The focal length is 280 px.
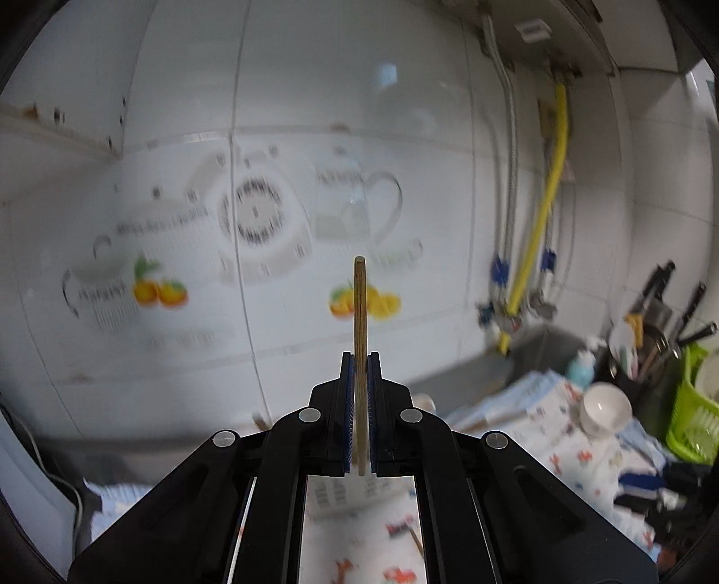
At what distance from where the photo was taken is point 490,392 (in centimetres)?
52.8

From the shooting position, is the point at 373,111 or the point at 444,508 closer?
the point at 444,508

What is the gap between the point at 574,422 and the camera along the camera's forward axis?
0.398m

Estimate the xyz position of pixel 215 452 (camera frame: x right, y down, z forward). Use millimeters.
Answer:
(-41, 45, 60)

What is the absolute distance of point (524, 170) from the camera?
0.418 m

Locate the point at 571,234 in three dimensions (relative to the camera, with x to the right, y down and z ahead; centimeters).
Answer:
(48.1, -12.8, 49.4)

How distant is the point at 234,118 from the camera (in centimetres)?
21.9

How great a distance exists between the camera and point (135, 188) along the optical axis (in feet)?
0.633

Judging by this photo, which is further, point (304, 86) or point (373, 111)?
point (373, 111)

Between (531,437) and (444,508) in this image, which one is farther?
(531,437)

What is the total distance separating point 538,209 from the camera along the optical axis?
1.515 ft

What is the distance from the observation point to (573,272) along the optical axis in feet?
1.664

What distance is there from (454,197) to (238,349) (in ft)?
1.136

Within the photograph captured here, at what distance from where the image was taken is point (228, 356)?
0.953 feet

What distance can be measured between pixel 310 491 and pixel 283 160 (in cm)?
36.1

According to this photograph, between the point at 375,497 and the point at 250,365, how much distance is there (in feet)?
0.803

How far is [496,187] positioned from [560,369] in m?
0.474

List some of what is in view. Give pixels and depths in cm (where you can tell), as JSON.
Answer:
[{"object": "tiled wall", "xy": [315, 90], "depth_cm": 24.3}, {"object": "single wooden chopstick", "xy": [360, 324]}]
